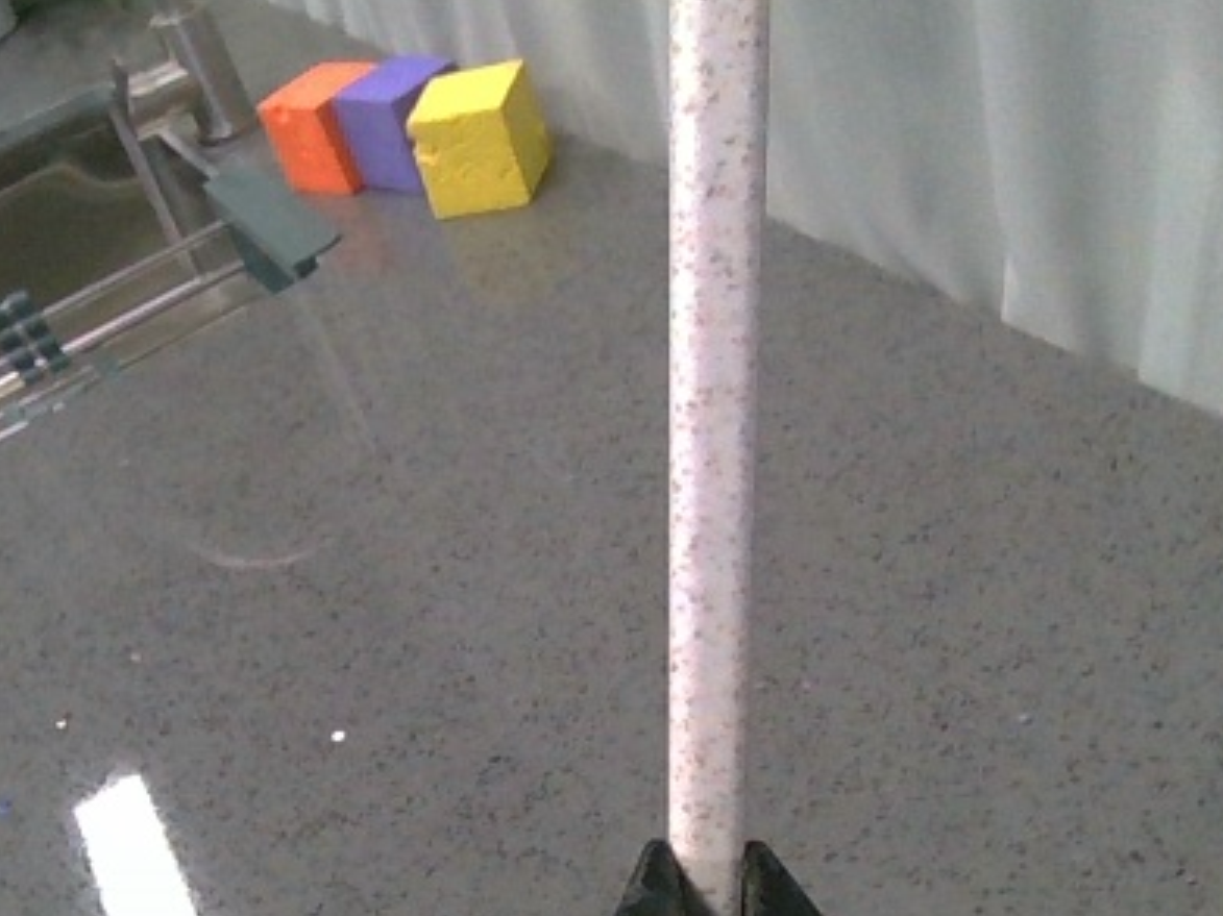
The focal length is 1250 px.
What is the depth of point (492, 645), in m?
0.463
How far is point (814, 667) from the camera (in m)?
0.412
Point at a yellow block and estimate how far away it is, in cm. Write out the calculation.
Position in the image: (477, 123)
Opposite edges: (463, 70), (497, 207)
Apparent size = sqrt((497 - 463)^2 + (207 - 70)^2) = 141 px
True size ≈ 8.2 cm
Distance from the camera = focal length * true size / apparent size = 1250 * 8.2 / 141 = 72.7 cm
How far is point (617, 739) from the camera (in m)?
0.412
